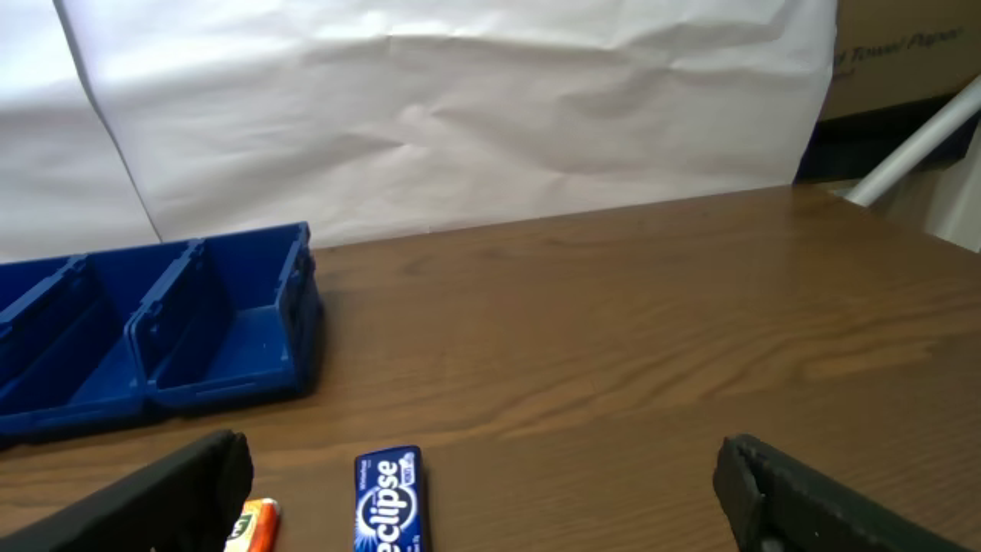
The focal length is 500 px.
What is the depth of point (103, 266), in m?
0.45
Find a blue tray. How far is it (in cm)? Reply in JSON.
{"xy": [169, 324], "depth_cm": 36.8}
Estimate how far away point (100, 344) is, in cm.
43.8
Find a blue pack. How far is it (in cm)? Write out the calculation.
Pixel: (390, 492)
Edge pixels: (356, 499), (423, 499)
Span in pixels = 423 − 356 = 67 px
True span ≈ 3.6 cm
Distance = focal length × true span / span in pixels = 500 × 3.6 / 67 = 26.9 cm
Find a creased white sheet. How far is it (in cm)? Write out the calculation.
Pixel: (373, 117)
Edge pixels: (109, 122), (813, 122)
Span in pixels = 813 − 109 = 704 px
True span ≈ 80.3 cm
Distance = focal length × true span / span in pixels = 500 × 80.3 / 704 = 57.0 cm
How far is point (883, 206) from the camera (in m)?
0.83
